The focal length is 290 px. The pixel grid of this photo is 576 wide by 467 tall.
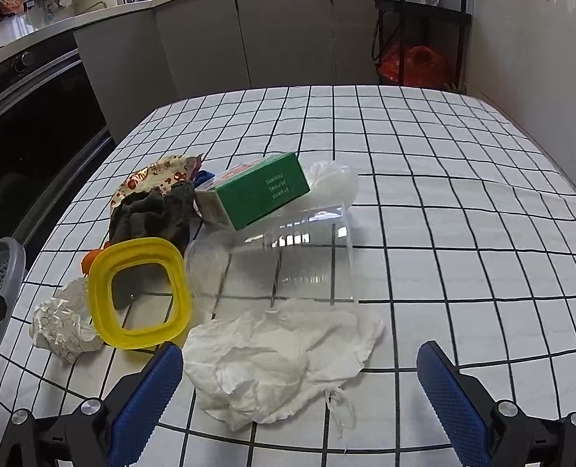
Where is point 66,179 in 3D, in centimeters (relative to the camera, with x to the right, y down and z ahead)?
(-60.2, -16.9, 62.1)

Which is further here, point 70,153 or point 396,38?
point 396,38

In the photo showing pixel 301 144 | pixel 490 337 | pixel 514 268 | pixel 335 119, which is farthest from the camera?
pixel 335 119

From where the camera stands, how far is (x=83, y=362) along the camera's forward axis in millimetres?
168

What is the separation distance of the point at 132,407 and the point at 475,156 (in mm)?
384

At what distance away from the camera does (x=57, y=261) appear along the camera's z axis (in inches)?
10.08

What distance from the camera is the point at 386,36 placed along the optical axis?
34.81 inches

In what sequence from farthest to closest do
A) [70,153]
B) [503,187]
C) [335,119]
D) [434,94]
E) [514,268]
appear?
[70,153] → [434,94] → [335,119] → [503,187] → [514,268]

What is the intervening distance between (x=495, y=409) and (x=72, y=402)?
0.816 feet

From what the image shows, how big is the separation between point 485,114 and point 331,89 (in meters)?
0.270

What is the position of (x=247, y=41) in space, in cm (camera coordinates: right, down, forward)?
(-16.9, -78.7, 99.4)

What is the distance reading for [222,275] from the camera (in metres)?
0.209

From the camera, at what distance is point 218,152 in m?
0.349

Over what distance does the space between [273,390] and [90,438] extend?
0.096 meters

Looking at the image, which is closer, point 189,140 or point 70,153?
point 189,140

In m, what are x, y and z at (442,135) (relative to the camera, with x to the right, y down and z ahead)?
(0.199, -0.134, 0.329)

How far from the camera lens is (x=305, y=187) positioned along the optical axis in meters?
0.168

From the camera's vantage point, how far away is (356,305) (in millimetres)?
179

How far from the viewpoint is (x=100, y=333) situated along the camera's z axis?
15.2cm

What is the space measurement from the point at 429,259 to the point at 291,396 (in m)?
0.138

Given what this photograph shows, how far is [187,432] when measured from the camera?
0.130 m

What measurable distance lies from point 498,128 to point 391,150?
0.732ft

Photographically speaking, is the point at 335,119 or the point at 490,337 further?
the point at 335,119
